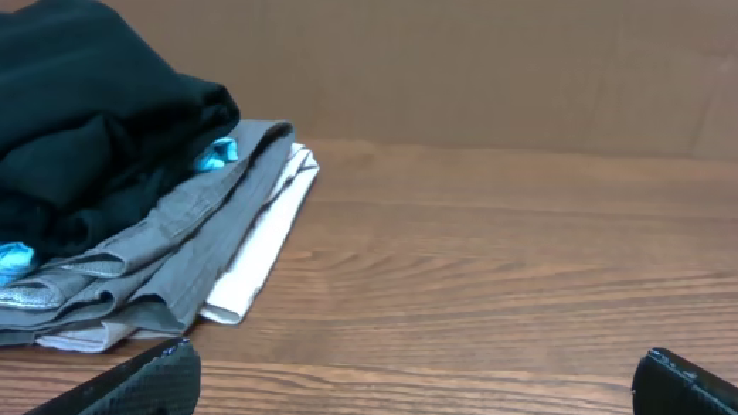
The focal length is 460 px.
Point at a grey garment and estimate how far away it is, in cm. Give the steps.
Position in the image: (153, 266)
Edge pixels: (126, 231), (188, 326)
Size in the image = sqrt((188 - 126)^2 + (326 - 231)^2) = 113 px
True size: about 7.2 cm
Depth = focal length * true size / size in the image = 460 * 7.2 / 113 = 29.3 cm
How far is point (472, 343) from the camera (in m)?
0.322
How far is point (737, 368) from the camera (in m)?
0.315
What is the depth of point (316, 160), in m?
0.563
